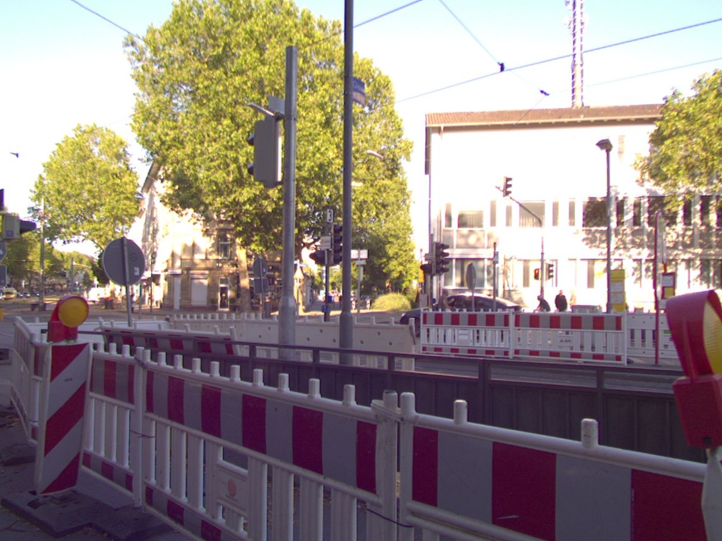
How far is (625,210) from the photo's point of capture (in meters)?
38.2

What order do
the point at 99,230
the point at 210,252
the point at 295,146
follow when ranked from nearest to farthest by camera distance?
the point at 295,146 < the point at 210,252 < the point at 99,230

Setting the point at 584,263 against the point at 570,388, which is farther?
the point at 584,263

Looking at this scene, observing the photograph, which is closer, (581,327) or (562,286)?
(581,327)

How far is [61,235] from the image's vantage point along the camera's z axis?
5867 cm

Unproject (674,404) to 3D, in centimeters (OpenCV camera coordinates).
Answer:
(437, 183, 880)

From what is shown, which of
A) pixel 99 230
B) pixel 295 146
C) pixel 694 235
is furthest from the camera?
pixel 99 230

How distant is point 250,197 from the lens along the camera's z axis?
33.3 metres

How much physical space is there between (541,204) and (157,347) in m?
39.6

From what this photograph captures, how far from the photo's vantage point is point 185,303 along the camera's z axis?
5260 centimetres

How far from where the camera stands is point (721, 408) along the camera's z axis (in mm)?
8419

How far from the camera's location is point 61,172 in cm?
5647

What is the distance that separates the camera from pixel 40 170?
2336 inches

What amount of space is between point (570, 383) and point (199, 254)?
45.7m

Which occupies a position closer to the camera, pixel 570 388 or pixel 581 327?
pixel 570 388

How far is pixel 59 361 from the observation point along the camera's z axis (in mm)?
4468

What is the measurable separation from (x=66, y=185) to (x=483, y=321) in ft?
179

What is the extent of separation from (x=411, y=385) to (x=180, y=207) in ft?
90.8

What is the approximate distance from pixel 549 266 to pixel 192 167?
923 inches

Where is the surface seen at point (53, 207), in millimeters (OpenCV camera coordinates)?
(-29952, -6039, 55742)

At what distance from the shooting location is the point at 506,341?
560 inches

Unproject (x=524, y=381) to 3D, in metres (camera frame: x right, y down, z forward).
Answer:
(2.88, 1.92, 10.86)

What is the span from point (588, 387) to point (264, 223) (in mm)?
34051
